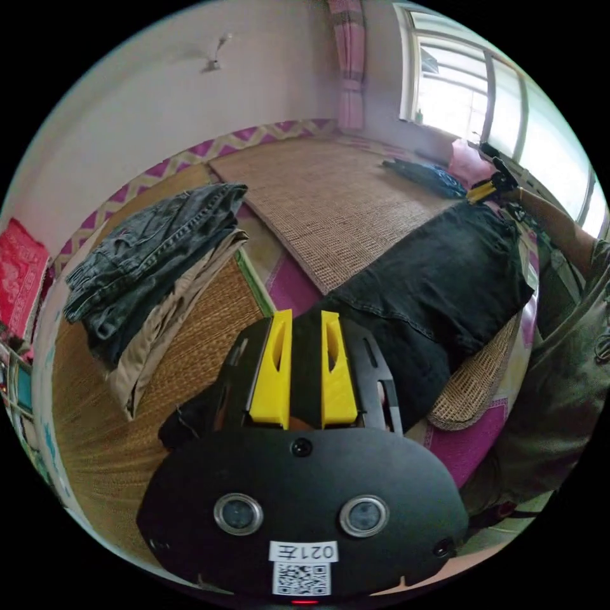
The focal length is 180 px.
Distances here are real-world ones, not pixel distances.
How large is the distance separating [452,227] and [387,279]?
37.7 centimetres

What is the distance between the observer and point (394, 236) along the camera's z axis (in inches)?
15.83

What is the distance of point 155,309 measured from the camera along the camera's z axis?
0.794 feet

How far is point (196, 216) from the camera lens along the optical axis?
10.69 inches

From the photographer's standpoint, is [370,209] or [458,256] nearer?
[458,256]

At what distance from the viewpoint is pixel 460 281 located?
0.31 meters

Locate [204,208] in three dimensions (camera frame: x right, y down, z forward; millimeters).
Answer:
(-198, -196, 281)

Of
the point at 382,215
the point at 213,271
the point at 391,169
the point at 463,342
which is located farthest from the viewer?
the point at 391,169

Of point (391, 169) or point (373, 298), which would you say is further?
point (391, 169)

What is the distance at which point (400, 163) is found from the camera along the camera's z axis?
2.069 feet

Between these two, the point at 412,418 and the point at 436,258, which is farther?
the point at 436,258

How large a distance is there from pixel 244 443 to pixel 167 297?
1.042ft

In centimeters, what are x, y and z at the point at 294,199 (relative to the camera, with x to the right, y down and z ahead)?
(-4.1, -35.8, 51.4)

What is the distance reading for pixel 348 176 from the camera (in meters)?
0.63

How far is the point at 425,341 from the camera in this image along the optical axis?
25.4 cm

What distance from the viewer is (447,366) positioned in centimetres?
22.7

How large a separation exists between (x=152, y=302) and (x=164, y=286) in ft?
0.12

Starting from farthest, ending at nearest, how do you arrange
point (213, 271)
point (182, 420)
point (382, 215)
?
point (382, 215) → point (213, 271) → point (182, 420)

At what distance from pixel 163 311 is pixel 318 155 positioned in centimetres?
116.7

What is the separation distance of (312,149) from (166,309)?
139.5 cm

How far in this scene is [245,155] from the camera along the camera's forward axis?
3.422ft

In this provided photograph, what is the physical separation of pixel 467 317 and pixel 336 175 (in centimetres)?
73.3

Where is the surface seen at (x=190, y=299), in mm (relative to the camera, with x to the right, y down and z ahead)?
(-218, -20, 294)
